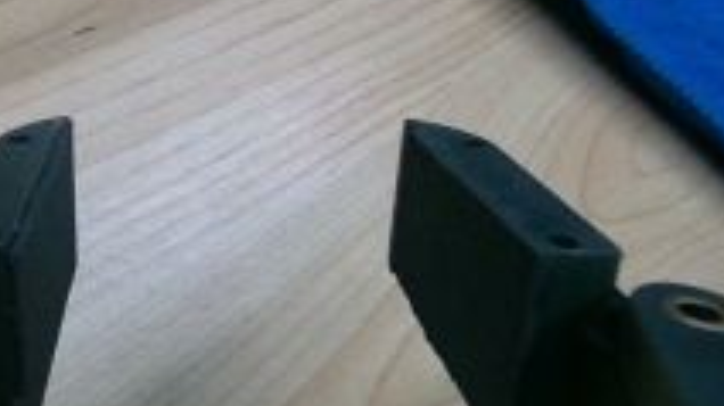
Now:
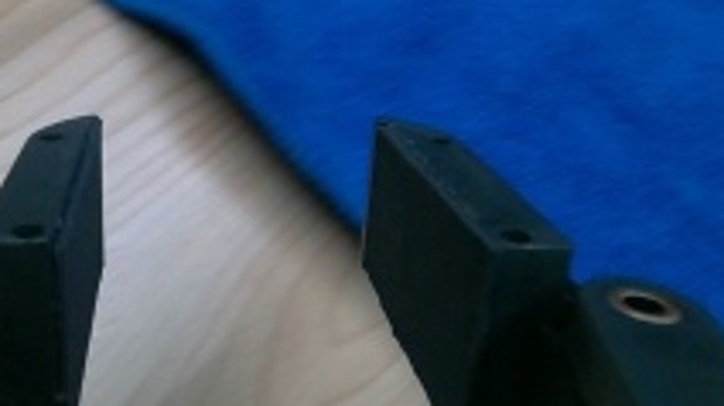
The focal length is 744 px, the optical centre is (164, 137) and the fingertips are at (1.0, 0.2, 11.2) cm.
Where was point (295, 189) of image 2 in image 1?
[591, 60]
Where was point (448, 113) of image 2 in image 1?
[721, 21]
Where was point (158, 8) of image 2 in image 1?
out of view
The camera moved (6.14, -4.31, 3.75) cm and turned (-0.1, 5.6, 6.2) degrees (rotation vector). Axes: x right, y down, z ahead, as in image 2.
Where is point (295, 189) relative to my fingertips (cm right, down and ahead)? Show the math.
Match in image 1: (591, 60)
Lens distortion: small
Without the rotation = (591, 60) rotated by (0.1, -5.6, -6.2) degrees = (489, 23)
Shift in x = 489 − 295 = 194 px
Pixels from centre = 489 − 164 = 325 px
Depth = (focal length × move right − pixels from centre × move ahead) / shift = (744 × 6.14 − 325 × 3.75) / 194 = (4568.16 − 1218.75) / 194 = 3349.41 / 194 = 17.3 cm
Right of the camera = (x − centre x) × depth / focal length = (295 − 164) × 17.3 / 744 = 3.0 cm
Down from the camera = (y − centre y) × depth / focal length = (189 − 137) × 17.3 / 744 = 1.2 cm
From the fingertips = (right, down, depth) − fingertips = (3.0, 1.2, 17.3) − (1.0, 0.2, 11.2) = (2.0, 1.0, 6.1) cm
Would closing now pinch that exact spot? no
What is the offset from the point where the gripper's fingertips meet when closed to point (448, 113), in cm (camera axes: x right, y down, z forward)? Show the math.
Match in image 1: (721, 21)
Lens distortion: small
Without the rotation = (721, 21) rotated by (0.1, -5.6, -6.2) degrees = (601, -25)
Shift in x = 601 − 448 = 153 px
Pixels from centre = 601 − 164 = 437 px
Depth = (focal length × move right − pixels from centre × move ahead) / shift = (744 × 6.14 − 437 × 3.75) / 153 = (4568.16 − 1638.75) / 153 = 2929.41 / 153 = 19.1 cm
Right of the camera = (x − centre x) × depth / focal length = (448 − 164) × 19.1 / 744 = 7.3 cm
Down from the camera = (y − centre y) × depth / focal length = (113 − 137) × 19.1 / 744 = -0.6 cm
From the fingertips = (right, down, depth) − fingertips = (7.3, -0.6, 19.1) − (1.0, 0.2, 11.2) = (6.3, -0.8, 7.9) cm
Would closing now pinch that exact spot? no
